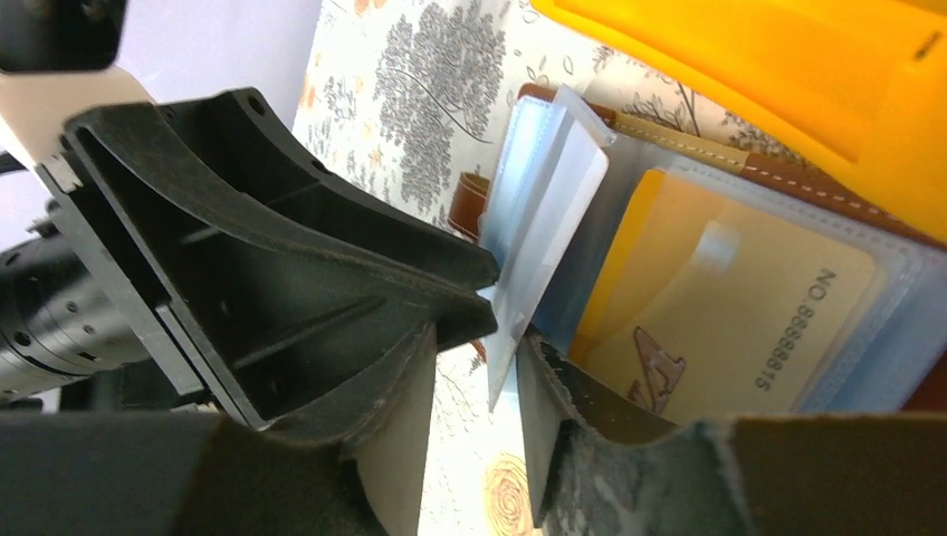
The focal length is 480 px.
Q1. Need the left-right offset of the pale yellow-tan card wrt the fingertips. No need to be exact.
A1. 6 centimeters right

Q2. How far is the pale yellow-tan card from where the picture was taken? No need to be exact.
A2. 11 centimeters

